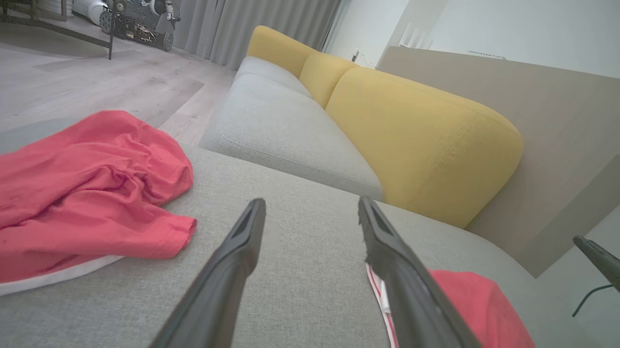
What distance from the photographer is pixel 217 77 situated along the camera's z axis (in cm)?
254.2

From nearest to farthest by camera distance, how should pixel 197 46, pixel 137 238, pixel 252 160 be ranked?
pixel 137 238
pixel 252 160
pixel 197 46

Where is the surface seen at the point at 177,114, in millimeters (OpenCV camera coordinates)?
(-769, -412, 1361)

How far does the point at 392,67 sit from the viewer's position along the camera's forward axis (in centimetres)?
159.8

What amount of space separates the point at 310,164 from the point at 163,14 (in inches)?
119.65

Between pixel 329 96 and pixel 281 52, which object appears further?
pixel 281 52

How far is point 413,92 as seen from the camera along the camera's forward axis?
86.1cm

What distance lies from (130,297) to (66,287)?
0.043 m

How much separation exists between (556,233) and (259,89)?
1.198m

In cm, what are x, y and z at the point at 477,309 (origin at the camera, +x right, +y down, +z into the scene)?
(21.5, 16.0, 29.4)

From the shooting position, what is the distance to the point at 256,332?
0.623ft

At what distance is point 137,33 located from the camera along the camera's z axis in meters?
2.368

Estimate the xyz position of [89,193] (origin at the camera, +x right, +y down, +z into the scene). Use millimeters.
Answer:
(-183, 7, 190)

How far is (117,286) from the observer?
0.175m

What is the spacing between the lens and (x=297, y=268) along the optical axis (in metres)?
0.258

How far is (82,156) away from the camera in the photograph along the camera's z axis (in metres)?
0.211

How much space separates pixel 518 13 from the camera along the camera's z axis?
1.124m

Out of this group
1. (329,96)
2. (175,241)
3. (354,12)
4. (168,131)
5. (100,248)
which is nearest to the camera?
(100,248)

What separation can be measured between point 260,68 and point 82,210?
6.237 feet

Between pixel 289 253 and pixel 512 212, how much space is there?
2.635 feet

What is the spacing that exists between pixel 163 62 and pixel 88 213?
8.463 feet

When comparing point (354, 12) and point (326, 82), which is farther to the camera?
point (354, 12)
